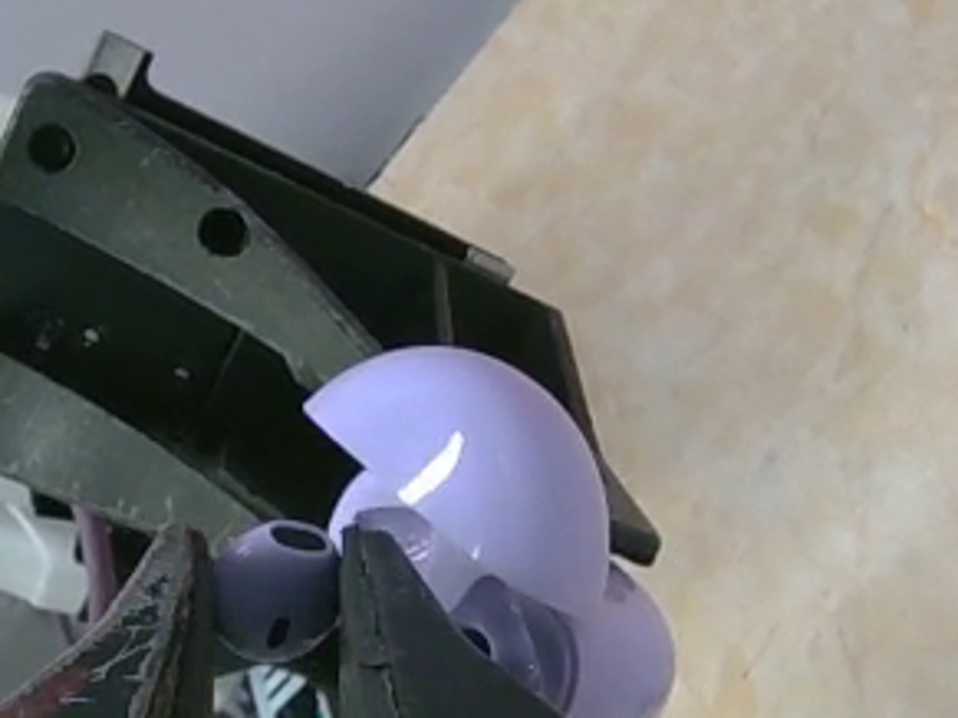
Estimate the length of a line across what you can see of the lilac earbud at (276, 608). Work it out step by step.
Physical size ≈ 1.5 cm
Edges: (276, 522), (276, 660)
Size in the image = 660 - 522 = 138 px
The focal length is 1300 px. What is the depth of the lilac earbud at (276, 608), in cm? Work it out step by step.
Distance = focal length * physical size / size in the image = 1300 * 1.5 / 138 = 14.1 cm
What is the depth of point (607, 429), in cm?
49.8
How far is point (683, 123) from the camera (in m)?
0.530
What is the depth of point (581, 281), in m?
0.541
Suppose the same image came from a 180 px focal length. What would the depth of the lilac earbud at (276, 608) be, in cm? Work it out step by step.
Distance = focal length * physical size / size in the image = 180 * 1.5 / 138 = 2.0 cm
